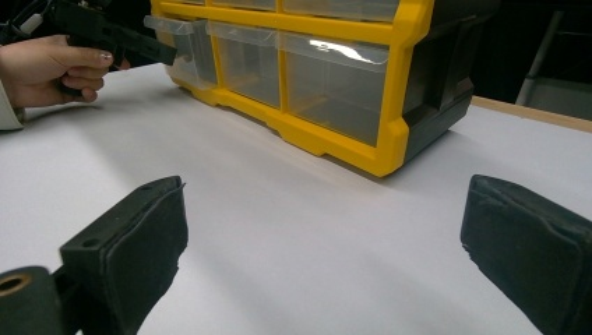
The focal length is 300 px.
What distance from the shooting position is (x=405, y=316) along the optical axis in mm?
159

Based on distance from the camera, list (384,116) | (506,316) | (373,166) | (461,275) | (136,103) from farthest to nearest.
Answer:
1. (136,103)
2. (373,166)
3. (384,116)
4. (461,275)
5. (506,316)

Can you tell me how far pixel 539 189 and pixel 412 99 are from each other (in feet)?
0.437

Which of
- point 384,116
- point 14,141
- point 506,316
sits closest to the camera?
point 506,316

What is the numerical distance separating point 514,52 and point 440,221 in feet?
4.604

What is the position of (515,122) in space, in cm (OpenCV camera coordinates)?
(25.9, -5.3, 35.3)

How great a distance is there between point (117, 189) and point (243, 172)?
0.106 meters

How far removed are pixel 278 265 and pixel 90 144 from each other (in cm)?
26.1

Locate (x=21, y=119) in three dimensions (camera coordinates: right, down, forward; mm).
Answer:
(-333, -58, 367)

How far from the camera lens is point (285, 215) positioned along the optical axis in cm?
22.6

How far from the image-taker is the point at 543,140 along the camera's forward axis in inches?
12.47

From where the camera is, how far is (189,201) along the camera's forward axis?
0.240 metres

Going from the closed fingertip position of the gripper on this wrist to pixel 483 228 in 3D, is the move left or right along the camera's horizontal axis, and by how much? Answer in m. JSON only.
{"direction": "right", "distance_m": 0.042}

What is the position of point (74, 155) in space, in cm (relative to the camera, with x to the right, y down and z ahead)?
(-22.0, -1.2, 30.1)

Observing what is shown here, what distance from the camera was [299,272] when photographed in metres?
0.183

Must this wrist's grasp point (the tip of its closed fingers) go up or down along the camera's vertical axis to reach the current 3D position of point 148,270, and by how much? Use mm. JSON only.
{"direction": "down", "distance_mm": 18}

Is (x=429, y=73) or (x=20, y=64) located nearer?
(x=429, y=73)

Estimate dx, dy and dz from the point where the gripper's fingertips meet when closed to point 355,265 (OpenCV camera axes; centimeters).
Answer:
(2.8, 5.4, 7.4)

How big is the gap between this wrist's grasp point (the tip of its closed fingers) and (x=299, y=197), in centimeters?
13.3

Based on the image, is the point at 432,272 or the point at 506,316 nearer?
the point at 506,316

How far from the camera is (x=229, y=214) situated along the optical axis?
0.745ft

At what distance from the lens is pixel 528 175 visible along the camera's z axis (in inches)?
10.48

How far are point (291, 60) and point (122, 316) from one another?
261mm

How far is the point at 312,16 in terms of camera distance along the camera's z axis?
244mm

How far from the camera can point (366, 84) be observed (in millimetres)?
237

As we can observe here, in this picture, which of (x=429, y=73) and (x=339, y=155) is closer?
(x=429, y=73)
